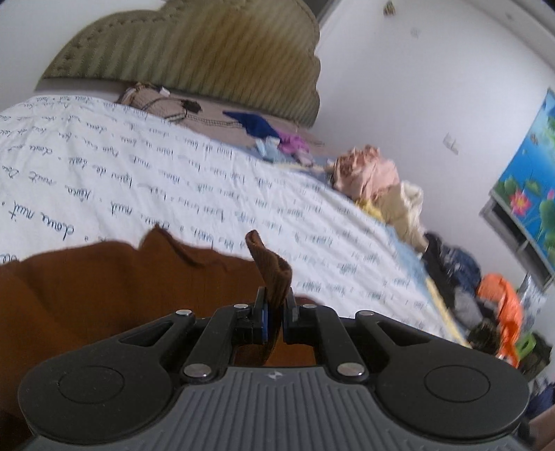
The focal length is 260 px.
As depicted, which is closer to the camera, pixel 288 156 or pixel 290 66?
pixel 288 156

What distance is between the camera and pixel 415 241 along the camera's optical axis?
90.7 cm

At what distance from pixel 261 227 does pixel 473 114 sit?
2245 mm

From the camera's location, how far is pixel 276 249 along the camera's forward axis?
44.1cm

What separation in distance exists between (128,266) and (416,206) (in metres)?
1.090

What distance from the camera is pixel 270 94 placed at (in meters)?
1.572

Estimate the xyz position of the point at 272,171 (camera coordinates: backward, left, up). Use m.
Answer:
(-0.651, 0.011, 0.137)

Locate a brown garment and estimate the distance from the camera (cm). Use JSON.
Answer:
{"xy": [103, 288], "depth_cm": 21.2}

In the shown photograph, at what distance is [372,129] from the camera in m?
2.098

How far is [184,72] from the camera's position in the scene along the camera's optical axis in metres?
1.015

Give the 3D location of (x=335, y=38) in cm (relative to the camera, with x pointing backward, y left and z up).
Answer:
(-159.8, -44.4, 142.4)

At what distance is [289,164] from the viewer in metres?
1.004

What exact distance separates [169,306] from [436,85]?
2.455 m

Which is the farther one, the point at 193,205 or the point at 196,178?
the point at 196,178

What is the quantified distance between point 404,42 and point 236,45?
1.688 meters

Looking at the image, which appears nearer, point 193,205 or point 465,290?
point 193,205

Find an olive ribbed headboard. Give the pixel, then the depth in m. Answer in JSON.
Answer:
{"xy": [208, 51], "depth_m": 1.011}

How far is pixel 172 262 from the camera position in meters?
0.290

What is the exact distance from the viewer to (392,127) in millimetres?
2007
